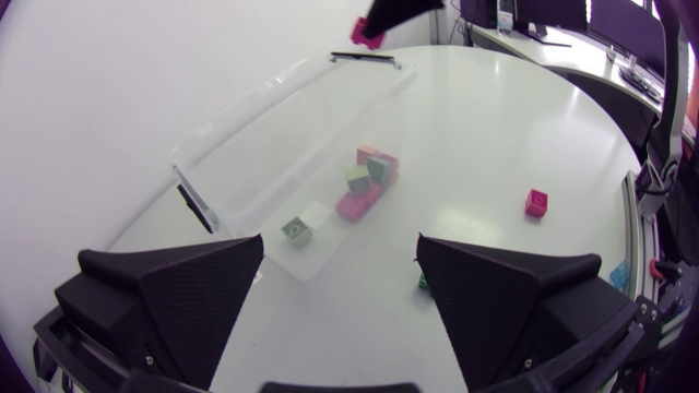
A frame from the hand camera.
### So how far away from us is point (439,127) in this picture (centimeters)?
The depth is 46 centimeters.

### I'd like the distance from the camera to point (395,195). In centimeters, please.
It's 37 centimeters away.

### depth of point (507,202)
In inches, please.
About 12 inches.

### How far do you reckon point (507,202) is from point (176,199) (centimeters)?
They're about 64 centimeters apart.

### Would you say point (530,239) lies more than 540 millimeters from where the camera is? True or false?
False

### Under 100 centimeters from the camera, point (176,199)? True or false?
True

